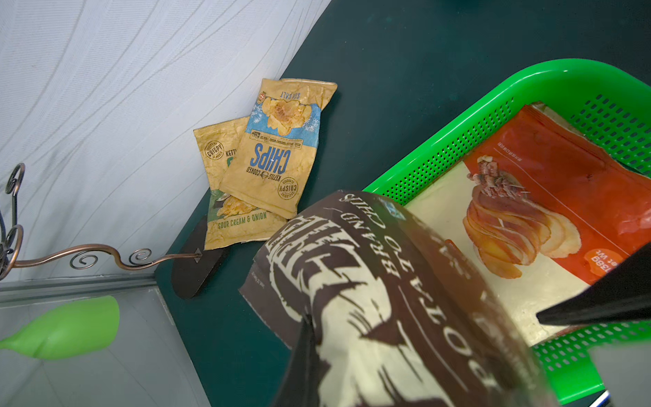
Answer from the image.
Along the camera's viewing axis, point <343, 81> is 18.9 inches out.
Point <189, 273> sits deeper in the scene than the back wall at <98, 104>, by 8.3 inches.
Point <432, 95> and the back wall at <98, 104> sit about 21.5 inches from each other.
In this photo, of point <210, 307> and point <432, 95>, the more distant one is point <210, 307>.
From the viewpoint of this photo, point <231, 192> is 20.1 inches away.
